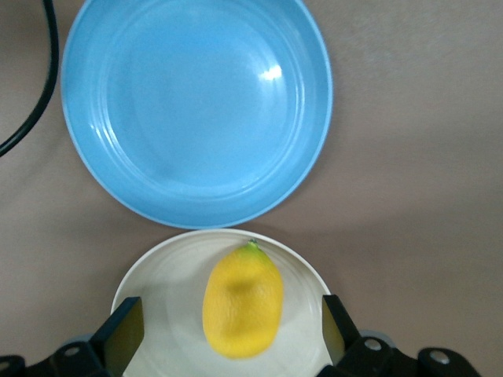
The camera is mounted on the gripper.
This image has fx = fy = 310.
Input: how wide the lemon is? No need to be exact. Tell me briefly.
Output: The lemon has a width of 2 inches.
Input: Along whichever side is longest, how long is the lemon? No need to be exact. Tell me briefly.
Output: At its longest, the lemon measures roughly 3 inches.
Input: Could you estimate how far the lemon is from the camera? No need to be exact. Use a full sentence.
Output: From the look of it, the lemon is 8 inches from the camera.
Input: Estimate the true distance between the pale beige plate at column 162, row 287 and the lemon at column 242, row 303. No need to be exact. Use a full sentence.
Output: The real-world distance between the pale beige plate and the lemon is approximately 4 inches.
